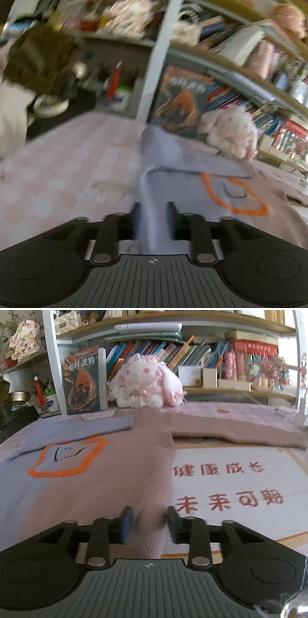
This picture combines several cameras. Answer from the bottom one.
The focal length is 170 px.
depth of the printed mat at 237,480 = 8.4 inches
distance from the printed mat at 237,480 to the pink-and-white plush bunny at 147,381 = 15.5 inches
the pink-and-white plush bunny at 147,381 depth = 18.9 inches
depth excess of the sweater at 111,476 over pixel 198,552 = 6.3 inches
the upright dark book at 82,384 z-depth = 21.2 inches
camera depth of pixel 286,443 = 10.8 inches
the sweater at 111,476 distance from the upright dark book at 82,384 = 18.8 inches
